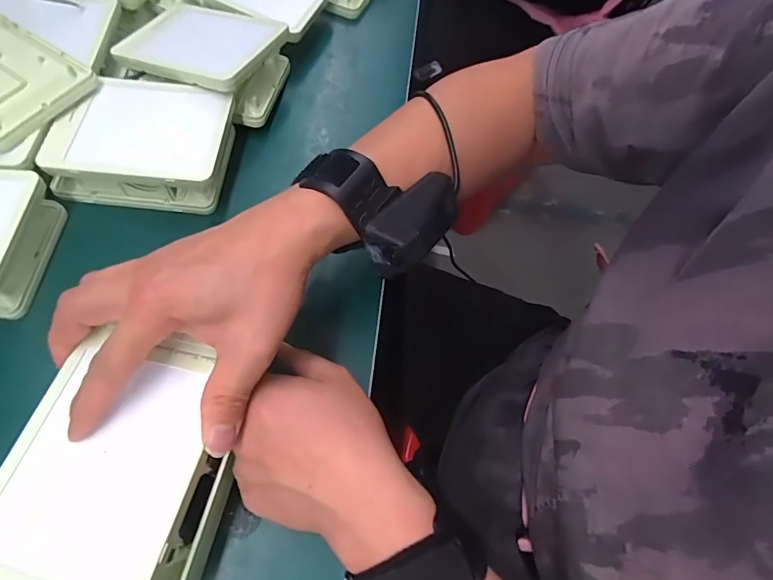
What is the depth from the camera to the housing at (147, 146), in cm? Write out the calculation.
Edges: (45, 136), (230, 155)
Actual size across the view ≈ 15.8 cm
Size in pixels = √((230 − 45)² + (155 − 136)²) = 186 px
Focal length ≈ 440 px
Depth = focal length × actual size / size in pixels = 440 × 15.8 / 186 = 37.4 cm
